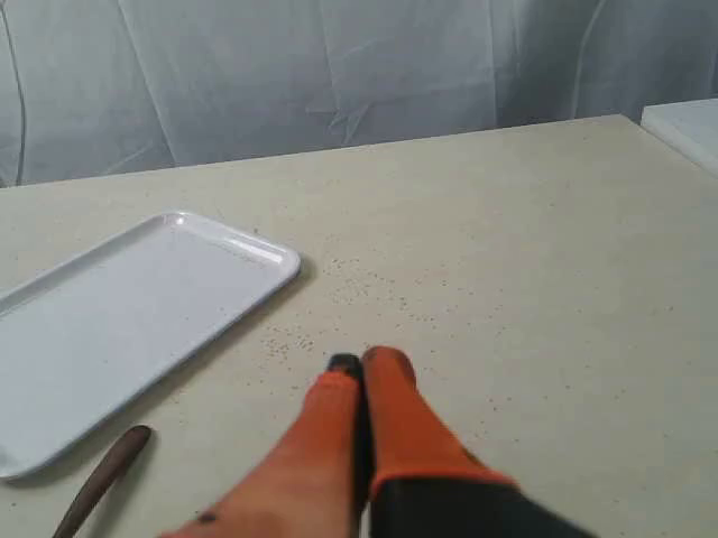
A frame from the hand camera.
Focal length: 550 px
Please tell me the depth of the surface at (x=64, y=152) as seen from the camera.

around 79.8cm

How far back from the lens is the spoon handle seen at (x=107, y=476)?

around 30.7cm

How far is the tray seen at (x=125, y=325) from where the picture was taken?

around 42.8cm

